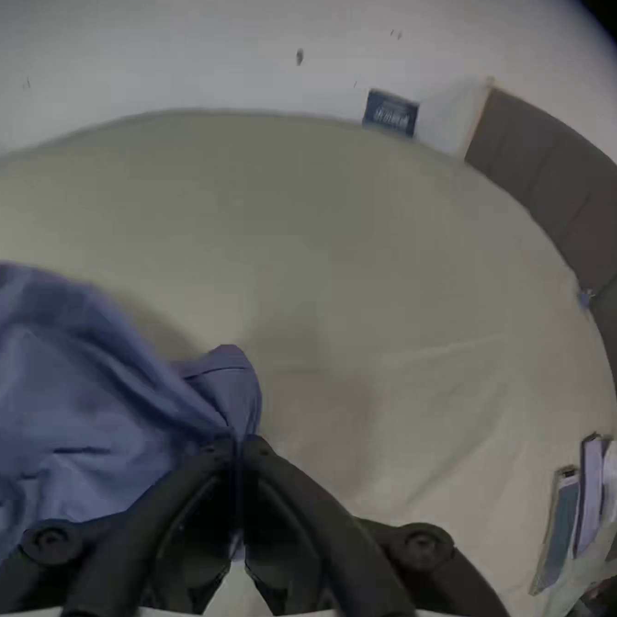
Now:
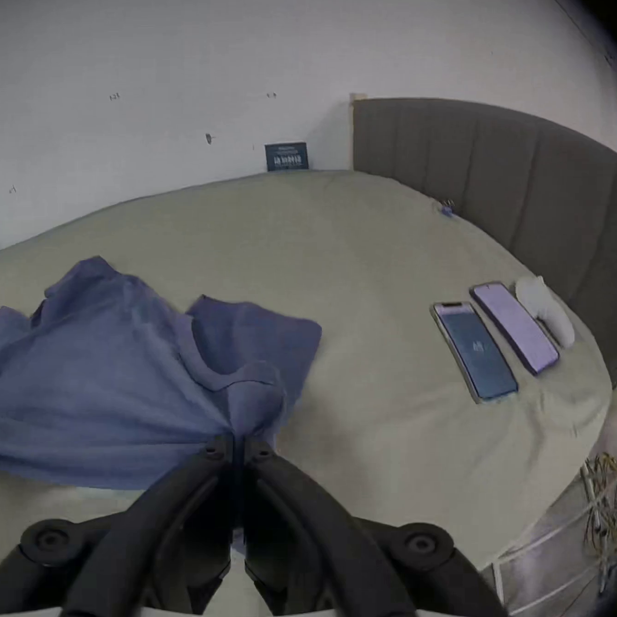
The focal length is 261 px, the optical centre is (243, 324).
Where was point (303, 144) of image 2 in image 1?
[415, 108]
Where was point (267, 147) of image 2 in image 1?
[372, 93]
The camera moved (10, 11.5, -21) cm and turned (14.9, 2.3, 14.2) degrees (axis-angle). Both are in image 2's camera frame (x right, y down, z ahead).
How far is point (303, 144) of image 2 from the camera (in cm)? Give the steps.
Match in image 1: (415, 108)
Lens distortion: too large to triangulate
Estimated depth ≈ 90.0 cm
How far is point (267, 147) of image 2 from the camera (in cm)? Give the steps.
Match in image 1: (372, 93)
Lens distortion: too large to triangulate
Estimated depth ≈ 90.2 cm
